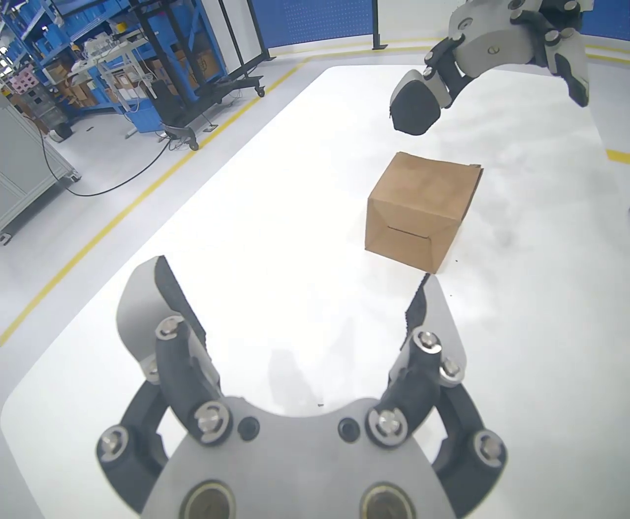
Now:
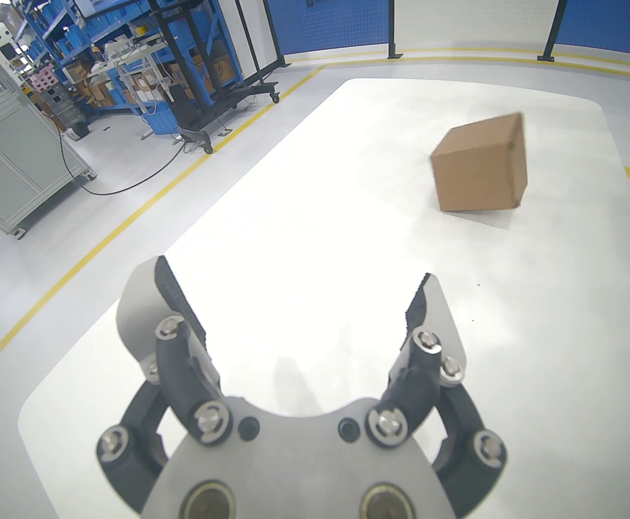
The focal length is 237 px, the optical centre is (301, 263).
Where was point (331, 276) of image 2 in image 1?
[310, 259]
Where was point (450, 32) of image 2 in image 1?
[433, 21]
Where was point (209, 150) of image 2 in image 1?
[195, 146]
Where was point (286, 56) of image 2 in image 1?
[271, 49]
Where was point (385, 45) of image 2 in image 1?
[369, 36]
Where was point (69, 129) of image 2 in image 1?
[51, 131]
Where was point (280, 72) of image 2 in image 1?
[265, 66]
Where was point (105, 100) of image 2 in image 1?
[87, 100]
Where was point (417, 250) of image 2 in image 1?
hidden
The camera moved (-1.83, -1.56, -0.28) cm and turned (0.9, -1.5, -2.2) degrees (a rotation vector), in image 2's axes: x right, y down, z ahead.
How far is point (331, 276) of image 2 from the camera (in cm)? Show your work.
Same point in image 1: (310, 259)
Lens distortion: small
Without the rotation = (310, 259) rotated by (-0.9, 1.5, 2.2) degrees = (316, 263)
Shift in x = 316 - 331 = -15 px
Pixels from centre = 316 - 301 = 15 px
Depth = (focal length × move right - pixels from centre × move ahead) / shift = (237 × (-1.83) - 15 × (-0.28)) / (-15) = (-433.71 - (-4.2)) / (-15) = -429.51 / (-15) = 28.6 cm
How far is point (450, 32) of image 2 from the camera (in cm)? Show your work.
Same point in image 1: (433, 21)
Lens distortion: too large to triangulate
Depth by eye ≈ 212.4 cm
